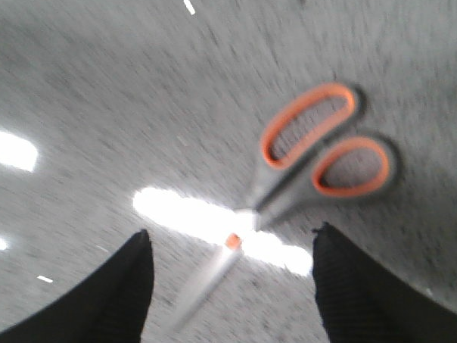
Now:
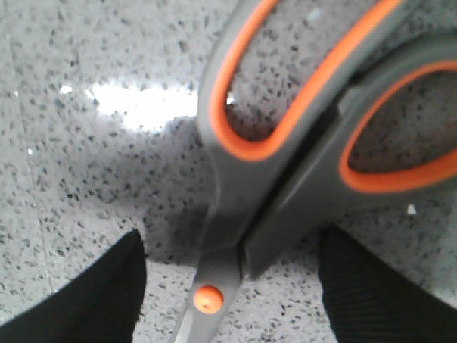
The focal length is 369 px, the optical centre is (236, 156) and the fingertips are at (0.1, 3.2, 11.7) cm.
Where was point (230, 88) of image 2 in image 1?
[274, 139]
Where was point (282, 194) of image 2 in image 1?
[284, 187]
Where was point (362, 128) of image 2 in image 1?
[326, 163]
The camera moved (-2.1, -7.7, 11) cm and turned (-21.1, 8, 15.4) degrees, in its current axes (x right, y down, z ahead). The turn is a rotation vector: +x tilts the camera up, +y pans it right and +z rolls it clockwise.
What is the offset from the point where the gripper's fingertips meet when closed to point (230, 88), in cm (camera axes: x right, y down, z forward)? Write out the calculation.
In image 1: (274, 139)
Lens distortion: small
With the camera's turn undone = (274, 139) rotated by (21.1, -8, -15.4) degrees = (198, -8)
Shift in y = -8 − 88 = -96 px
Pixels from centre = -8 − 156 = -164 px
Depth = (focal length × move down − pixels from centre × move ahead) ÷ shift = (369 × (-7.7) − (-164) × 11) ÷ (-96) = (-2841.3 − (-1804)) ÷ (-96) = -1037.3 ÷ (-96) = 10.8 cm
Right of the camera = (x − centre x) × depth ÷ focal length = (230 − 236) × 10.8 ÷ 369 = -0.2 cm
Down from the camera = (y − centre y) × depth ÷ focal length = (88 − 156) × 10.8 ÷ 369 = -2.0 cm
From the fingertips = (right, down, depth) − fingertips = (-0.2, -2.0, 10.8) − (0.1, 3.2, 11.7) = (-0.3, -5.2, -0.9) cm
Between the fingers? no
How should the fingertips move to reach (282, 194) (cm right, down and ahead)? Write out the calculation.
In image 1: (284, 187)
Lens distortion: small
With the camera's turn undone = (284, 187) rotated by (21.1, -8, -15.4) degrees = (221, 42)
Shift in y = 42 − 194 = -152 px
Pixels from centre = 42 − 156 = -114 px
Depth = (focal length × move down − pixels from centre × move ahead) ÷ shift = (369 × (-7.7) − (-114) × 11) ÷ (-152) = (-2841.3 − (-1254)) ÷ (-152) = -1587.3 ÷ (-152) = 10.4 cm
Right of the camera = (x − centre x) × depth ÷ focal length = (282 − 236) × 10.4 ÷ 369 = 1.3 cm
Down from the camera = (y − centre y) × depth ÷ focal length = (194 − 156) × 10.4 ÷ 369 = 1.1 cm
From the fingertips = (right, down, depth) − fingertips = (1.3, 1.1, 10.4) − (0.1, 3.2, 11.7) = (1.2, -2.1, -1.3) cm
Between the fingers? no
